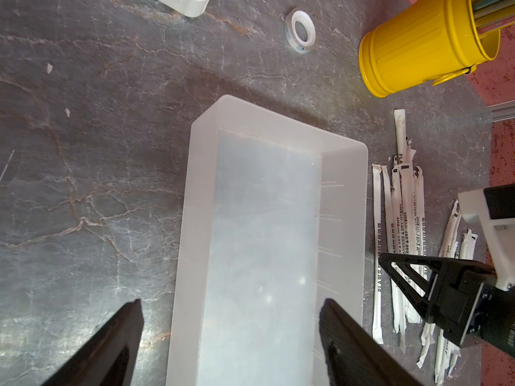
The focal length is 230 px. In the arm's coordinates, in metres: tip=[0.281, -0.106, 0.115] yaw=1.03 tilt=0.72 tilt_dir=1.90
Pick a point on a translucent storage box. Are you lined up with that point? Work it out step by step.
Translucent storage box: at (273, 232)
Spot straight below the gripper: (167, 256)
Gap right in the image ~ 0.109 m
Gap up in the image ~ 0.012 m
Image right, in the arm's axes = (cos(yaw), sin(yaw)) = (cos(1.03), sin(1.03)) = (0.515, 0.857)
Image up, in the arm's axes = (-sin(yaw), cos(yaw)) = (-0.857, 0.515)
Move = gap right * image right + gap up * image up = 0.109 * (0.515, 0.857) + 0.012 * (-0.857, 0.515) = (0.046, 0.100) m
Goal = tip + move = (0.281, -0.106) + (0.046, 0.100) = (0.327, -0.006) m
Length of the move = sqrt(0.046**2 + 0.100**2) = 0.110 m
Lined up (within 0.02 m)? 0.110 >= 0.02, so no
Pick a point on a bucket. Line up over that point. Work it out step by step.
Bucket: at (426, 45)
Spot straight below the gripper: (167, 256)
Gap right in the image ~ 0.280 m
Gap up in the image ~ 0.211 m
Image right, in the arm's axes = (cos(yaw), sin(yaw)) = (cos(1.03), sin(1.03)) = (0.515, 0.857)
Image up, in the arm's axes = (-sin(yaw), cos(yaw)) = (-0.857, 0.515)
Move = gap right * image right + gap up * image up = 0.280 * (0.515, 0.857) + 0.211 * (-0.857, 0.515) = (-0.037, 0.349) m
Goal = tip + move = (0.281, -0.106) + (-0.037, 0.349) = (0.244, 0.243) m
Length of the move = sqrt((-0.037)**2 + 0.349**2) = 0.351 m
Lined up already (within 0.02 m)? 0.351 >= 0.02, so no
